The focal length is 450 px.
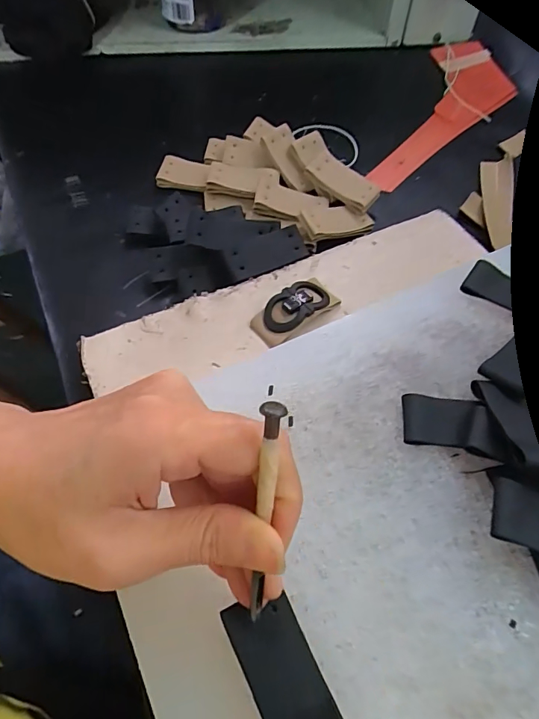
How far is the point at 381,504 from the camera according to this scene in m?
0.22

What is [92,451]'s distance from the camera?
13.8 cm

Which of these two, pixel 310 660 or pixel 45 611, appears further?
pixel 45 611

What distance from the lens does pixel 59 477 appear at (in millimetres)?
139

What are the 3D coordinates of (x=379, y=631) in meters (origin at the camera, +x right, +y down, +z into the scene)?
(0.046, 0.114, 0.187)

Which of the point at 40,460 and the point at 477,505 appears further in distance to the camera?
the point at 477,505

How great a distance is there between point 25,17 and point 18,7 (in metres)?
0.01

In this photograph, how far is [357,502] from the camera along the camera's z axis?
216 mm

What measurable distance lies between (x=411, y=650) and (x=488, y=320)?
0.618ft

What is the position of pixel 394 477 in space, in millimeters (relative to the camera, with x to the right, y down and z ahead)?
(63, 59, 223)

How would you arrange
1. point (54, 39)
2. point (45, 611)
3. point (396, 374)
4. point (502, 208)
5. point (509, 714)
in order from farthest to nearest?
point (54, 39) > point (502, 208) > point (45, 611) > point (396, 374) > point (509, 714)

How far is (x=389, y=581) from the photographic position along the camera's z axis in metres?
0.20

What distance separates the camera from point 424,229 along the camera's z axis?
0.36 meters

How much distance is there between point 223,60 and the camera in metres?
0.57

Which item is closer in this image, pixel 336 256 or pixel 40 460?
pixel 40 460

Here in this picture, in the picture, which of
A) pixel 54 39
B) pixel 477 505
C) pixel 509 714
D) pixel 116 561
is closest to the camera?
pixel 116 561

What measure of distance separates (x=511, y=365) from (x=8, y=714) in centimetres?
33.8

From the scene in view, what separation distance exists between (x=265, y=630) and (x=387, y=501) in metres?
0.08

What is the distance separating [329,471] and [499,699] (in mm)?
109

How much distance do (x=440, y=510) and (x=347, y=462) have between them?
49 mm

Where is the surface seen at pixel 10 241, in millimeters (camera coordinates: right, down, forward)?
(-828, -378, 1422)

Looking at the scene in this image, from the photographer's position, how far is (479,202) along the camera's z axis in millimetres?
395

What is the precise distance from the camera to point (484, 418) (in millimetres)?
230
